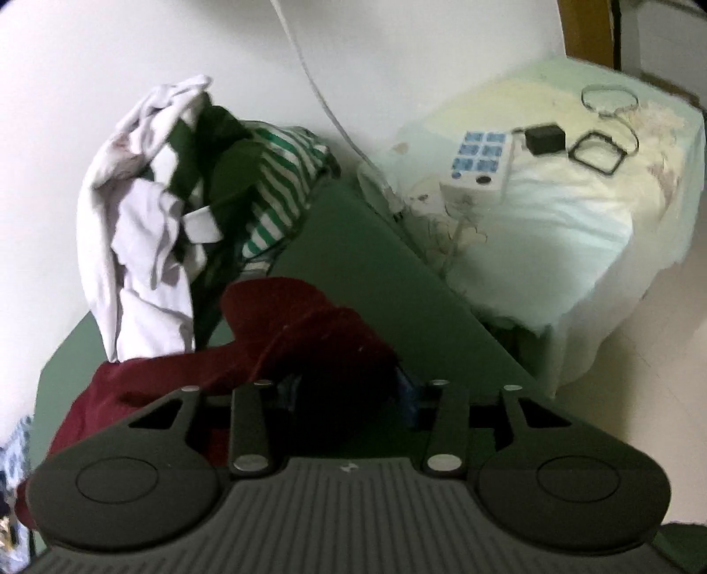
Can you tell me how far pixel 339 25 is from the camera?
1.291ft

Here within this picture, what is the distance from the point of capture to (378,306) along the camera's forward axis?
0.791 feet

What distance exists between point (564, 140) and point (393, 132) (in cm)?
31.4

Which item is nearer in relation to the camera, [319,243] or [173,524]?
[173,524]

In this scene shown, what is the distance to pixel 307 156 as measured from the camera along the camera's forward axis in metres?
0.366

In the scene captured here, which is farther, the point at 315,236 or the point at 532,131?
the point at 532,131

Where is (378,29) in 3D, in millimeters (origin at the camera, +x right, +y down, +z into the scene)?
(33, -448, 421)

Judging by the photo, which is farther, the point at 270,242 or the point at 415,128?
the point at 415,128

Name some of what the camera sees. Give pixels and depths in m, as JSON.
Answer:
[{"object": "power strip", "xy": [480, 161], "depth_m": 0.442}, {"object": "pale cloth", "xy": [575, 212], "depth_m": 0.351}]

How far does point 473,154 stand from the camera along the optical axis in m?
0.456

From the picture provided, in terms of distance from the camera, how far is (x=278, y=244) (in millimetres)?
327

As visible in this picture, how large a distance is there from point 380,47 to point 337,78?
0.098 meters

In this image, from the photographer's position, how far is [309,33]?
1.265 ft

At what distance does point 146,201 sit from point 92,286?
0.104m

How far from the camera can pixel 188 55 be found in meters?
0.330

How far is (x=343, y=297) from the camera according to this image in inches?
10.15

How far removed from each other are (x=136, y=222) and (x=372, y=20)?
0.485m

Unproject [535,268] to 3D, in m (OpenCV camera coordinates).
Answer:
(0.207, -0.031, 0.344)
